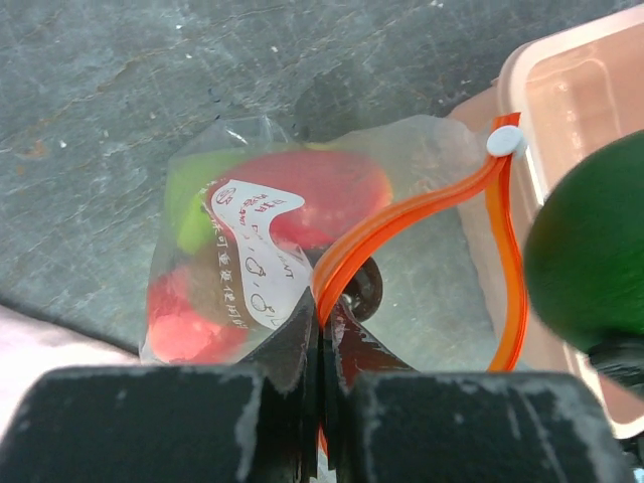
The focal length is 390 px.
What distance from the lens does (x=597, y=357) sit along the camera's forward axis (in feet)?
0.350

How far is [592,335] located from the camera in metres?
0.115

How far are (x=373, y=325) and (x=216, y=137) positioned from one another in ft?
0.747

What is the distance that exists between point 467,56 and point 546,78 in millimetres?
91

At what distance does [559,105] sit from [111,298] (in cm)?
47.9

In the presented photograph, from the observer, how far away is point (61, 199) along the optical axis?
0.312 meters

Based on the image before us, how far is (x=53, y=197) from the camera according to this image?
1.020 feet

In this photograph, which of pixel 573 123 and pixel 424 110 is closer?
pixel 424 110

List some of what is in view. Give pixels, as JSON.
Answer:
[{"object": "orange zipper strip", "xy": [404, 216]}, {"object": "white label", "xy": [257, 251]}]

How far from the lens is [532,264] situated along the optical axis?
0.432 ft

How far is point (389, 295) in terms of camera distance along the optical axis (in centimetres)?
38.8

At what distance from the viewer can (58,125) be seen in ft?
1.007

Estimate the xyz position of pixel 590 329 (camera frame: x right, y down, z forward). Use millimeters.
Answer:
(77, 26, 115)

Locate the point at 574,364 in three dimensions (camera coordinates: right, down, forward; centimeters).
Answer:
(17.8, 9.0, 28.2)

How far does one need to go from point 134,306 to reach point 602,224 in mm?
335

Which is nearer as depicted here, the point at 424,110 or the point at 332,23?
the point at 332,23

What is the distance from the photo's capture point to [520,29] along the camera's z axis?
395 mm

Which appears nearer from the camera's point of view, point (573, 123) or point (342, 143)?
point (342, 143)
